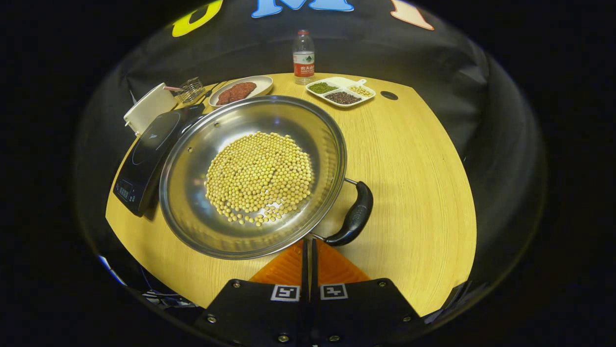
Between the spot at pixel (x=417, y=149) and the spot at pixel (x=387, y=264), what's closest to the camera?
spot at pixel (x=387, y=264)
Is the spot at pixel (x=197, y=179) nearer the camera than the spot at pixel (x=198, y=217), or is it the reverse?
spot at pixel (x=198, y=217)
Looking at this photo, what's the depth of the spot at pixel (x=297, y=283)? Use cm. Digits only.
7.3
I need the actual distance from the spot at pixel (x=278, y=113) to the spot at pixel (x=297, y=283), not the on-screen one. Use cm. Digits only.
26.0
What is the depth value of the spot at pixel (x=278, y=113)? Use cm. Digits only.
24.6
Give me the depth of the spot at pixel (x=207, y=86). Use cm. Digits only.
51.7
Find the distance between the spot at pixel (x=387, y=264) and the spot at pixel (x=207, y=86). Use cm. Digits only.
90.3
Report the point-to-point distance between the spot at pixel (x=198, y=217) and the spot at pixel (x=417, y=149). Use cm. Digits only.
40.6
